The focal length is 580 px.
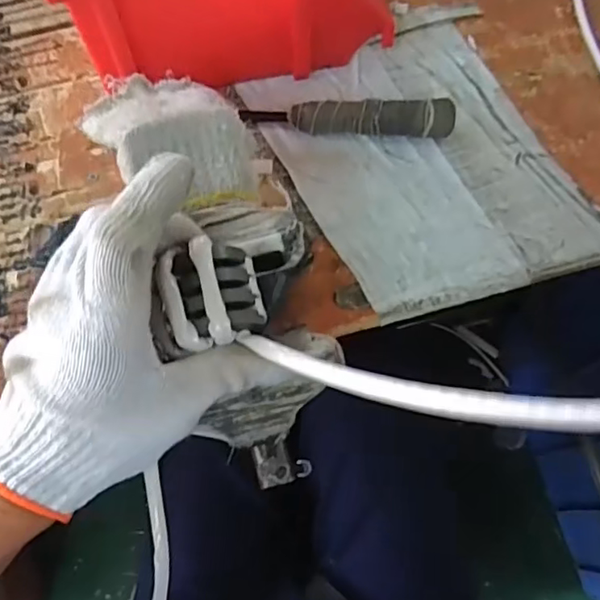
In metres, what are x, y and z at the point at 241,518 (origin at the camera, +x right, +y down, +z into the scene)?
(-0.055, 0.209, 0.524)

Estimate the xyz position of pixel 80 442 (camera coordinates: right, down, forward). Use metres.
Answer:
(-0.099, 0.066, 0.253)

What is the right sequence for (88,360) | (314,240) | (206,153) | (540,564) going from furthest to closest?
1. (540,564)
2. (314,240)
3. (206,153)
4. (88,360)

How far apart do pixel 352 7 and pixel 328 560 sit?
0.46 meters

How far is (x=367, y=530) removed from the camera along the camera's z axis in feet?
1.64

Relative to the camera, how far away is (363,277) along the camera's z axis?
0.46m

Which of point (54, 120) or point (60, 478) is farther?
point (54, 120)

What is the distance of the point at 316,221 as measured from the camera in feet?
1.59

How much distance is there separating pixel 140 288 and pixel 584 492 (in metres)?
1.17

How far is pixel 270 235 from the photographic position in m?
0.33

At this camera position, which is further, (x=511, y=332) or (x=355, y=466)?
(x=511, y=332)

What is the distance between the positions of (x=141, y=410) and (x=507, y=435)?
111.3 cm

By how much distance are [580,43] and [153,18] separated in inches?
14.96

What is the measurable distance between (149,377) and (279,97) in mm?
347

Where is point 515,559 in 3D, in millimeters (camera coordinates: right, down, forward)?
(441, 536, 1122)

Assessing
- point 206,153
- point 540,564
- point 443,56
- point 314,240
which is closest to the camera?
point 206,153

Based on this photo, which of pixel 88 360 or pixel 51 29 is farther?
pixel 51 29

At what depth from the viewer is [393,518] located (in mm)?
506

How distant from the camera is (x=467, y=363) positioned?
1.32 metres

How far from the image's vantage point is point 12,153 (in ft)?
1.65

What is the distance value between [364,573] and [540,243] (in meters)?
0.32

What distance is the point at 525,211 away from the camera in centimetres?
48.9

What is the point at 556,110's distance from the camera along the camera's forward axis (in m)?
0.54
